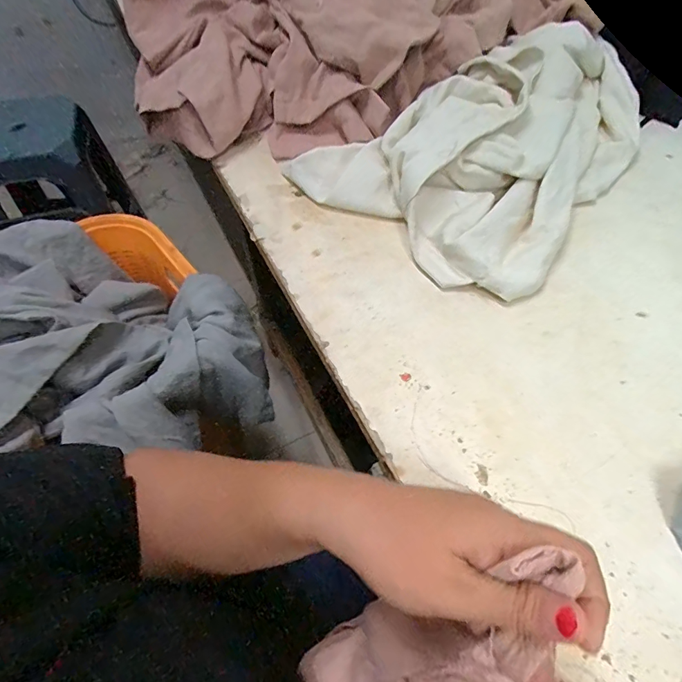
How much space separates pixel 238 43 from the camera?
1.842 ft

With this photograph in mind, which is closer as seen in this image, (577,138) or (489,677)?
(489,677)

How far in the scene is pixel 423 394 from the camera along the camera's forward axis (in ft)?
1.229

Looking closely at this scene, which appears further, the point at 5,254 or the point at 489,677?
the point at 5,254

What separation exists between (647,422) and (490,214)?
0.784 ft

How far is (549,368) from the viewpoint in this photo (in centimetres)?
38.6

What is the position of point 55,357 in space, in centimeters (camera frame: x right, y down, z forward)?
(-35.7, 2.1, 54.4)

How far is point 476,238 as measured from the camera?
42.7 cm

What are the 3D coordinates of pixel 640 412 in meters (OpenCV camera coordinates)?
(0.252, 0.061, 0.362)

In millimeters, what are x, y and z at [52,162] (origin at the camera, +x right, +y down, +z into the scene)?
(-737, -457, 1113)

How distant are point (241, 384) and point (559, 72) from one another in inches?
23.30

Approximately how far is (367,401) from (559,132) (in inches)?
15.63

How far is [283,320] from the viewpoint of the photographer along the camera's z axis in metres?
1.002

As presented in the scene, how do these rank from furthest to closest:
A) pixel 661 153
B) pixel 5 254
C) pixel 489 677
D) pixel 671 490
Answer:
pixel 5 254 → pixel 661 153 → pixel 671 490 → pixel 489 677

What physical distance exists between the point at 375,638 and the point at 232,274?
117.2cm

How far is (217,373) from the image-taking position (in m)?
0.567

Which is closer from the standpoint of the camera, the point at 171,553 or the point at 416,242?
the point at 171,553

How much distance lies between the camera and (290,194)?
0.520 m

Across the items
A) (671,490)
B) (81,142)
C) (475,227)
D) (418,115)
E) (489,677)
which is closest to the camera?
(489,677)

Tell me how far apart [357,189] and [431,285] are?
0.147m

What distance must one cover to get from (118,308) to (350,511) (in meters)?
0.624

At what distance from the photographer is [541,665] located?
0.185 m

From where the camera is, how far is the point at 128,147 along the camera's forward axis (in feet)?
5.089
